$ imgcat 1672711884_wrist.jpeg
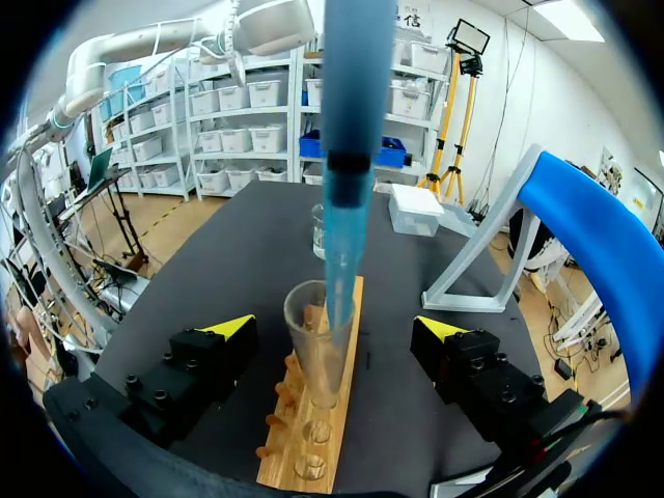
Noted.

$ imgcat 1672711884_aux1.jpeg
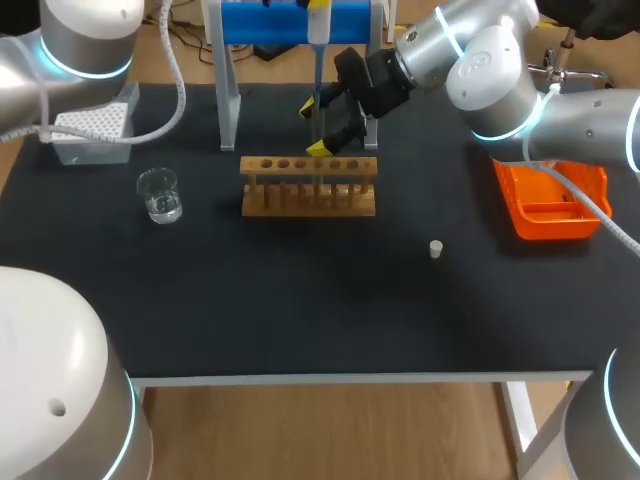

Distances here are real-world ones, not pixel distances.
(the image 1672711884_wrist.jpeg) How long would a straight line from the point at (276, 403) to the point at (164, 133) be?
Approximately 3553 millimeters
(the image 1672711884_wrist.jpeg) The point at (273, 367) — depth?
Approximately 222 millimeters
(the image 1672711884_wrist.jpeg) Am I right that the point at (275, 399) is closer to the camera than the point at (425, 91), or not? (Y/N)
Y
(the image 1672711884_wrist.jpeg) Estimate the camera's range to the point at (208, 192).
Approximately 2063 millimeters
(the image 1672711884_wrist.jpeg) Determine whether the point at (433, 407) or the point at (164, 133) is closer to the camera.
The point at (433, 407)
